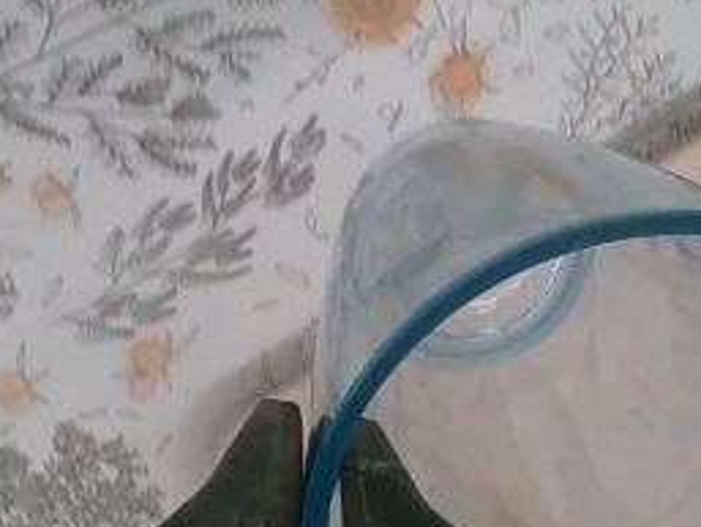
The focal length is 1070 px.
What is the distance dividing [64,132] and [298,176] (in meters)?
0.08

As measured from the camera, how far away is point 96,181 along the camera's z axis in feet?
1.12

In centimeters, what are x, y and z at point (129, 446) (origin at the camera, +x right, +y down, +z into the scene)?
(-7.7, 6.4, 36.8)

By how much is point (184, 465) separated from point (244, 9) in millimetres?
236

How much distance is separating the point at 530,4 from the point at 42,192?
0.17m

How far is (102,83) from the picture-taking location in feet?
1.09

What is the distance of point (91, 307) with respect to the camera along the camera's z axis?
352 millimetres

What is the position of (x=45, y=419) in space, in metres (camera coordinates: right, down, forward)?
(-0.105, 0.053, 0.361)

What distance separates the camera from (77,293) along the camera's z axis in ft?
1.15

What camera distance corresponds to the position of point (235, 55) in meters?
0.34

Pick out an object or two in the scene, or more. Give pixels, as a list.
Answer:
- blue glass (653,430)

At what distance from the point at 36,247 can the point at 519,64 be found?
16.7 cm

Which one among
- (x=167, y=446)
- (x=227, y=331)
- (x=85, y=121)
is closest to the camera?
(x=167, y=446)

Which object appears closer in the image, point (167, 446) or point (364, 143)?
point (167, 446)

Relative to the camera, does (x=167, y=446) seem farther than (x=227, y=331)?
No

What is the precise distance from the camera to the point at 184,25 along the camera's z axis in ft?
1.08

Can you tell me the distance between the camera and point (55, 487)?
0.37 meters

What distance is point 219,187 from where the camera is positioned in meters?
0.35
